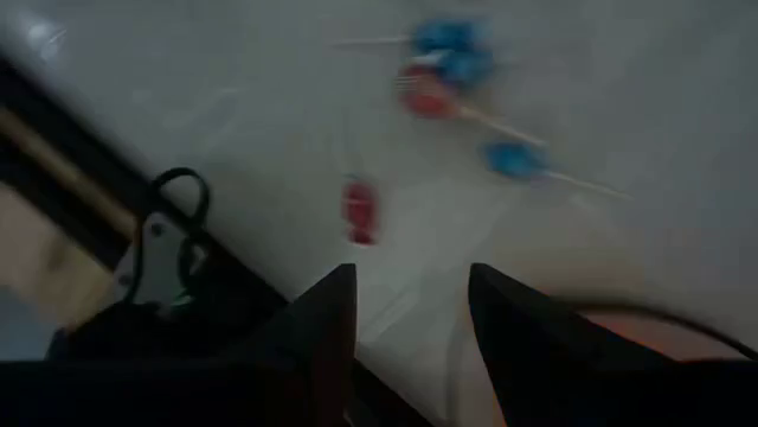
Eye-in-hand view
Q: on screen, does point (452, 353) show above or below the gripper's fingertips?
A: Point (452, 353) appears below the gripper's fingertips in the frame.
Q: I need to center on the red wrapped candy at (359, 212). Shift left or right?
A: left
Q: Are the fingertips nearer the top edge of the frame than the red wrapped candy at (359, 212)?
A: No.
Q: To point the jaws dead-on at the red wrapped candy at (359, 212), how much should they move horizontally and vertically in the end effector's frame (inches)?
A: You'd move 1.0 inches to the left and 1.3 inches down.
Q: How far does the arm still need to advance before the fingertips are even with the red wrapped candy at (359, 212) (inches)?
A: Around 6.1 inches to go.
